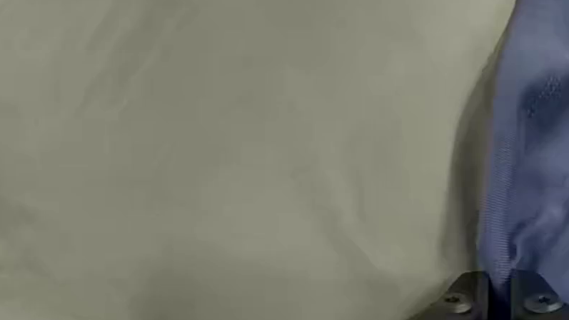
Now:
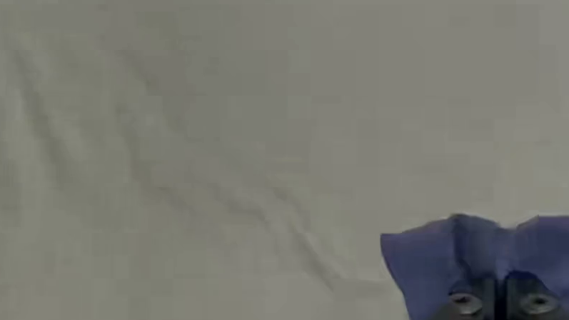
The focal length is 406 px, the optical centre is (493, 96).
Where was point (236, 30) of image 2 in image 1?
out of view
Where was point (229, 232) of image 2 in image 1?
out of view
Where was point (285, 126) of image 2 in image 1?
out of view
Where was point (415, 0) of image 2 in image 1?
out of view
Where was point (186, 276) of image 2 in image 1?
out of view
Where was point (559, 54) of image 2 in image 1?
out of view
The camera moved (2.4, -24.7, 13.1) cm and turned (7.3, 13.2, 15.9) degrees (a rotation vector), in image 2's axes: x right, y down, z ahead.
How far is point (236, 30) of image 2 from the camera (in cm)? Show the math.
Match in image 1: out of view, so can't triangulate
Depth by eye ≈ 33.0 cm
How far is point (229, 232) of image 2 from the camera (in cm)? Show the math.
Match in image 1: out of view, so can't triangulate
Depth by eye ≈ 19.6 cm
